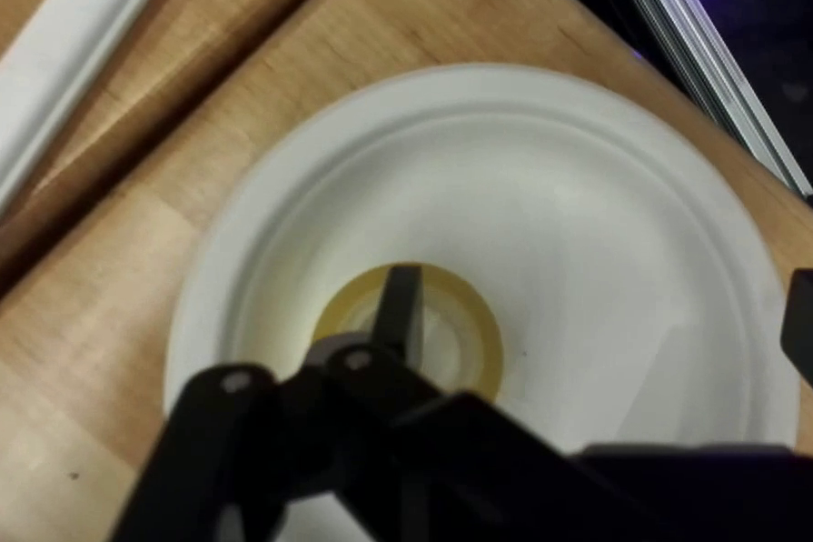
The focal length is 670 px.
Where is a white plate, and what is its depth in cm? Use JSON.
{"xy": [609, 289], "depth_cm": 18.2}
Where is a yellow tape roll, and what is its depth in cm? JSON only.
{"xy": [484, 343], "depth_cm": 17.2}
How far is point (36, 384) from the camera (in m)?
0.162
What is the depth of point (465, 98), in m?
0.171
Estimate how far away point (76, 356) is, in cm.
16.5
